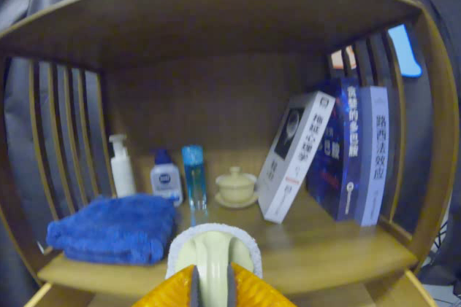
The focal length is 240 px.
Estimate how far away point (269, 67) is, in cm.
48.0
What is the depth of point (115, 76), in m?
0.50
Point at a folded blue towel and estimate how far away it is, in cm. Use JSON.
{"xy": [115, 229], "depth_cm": 28.8}
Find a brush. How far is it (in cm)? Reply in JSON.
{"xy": [213, 247], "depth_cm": 15.0}
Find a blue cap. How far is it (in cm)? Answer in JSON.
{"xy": [161, 157], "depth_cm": 48.7}
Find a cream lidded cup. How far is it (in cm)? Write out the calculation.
Position in the image: (237, 185)
Endpoints: (216, 187), (255, 187)
Size in the image = 255 - 216 = 39 px
Actual size ≈ 7.5 cm
Depth = focal length × actual size / size in the image = 240 × 7.5 / 39 = 46.2 cm
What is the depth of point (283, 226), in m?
0.38
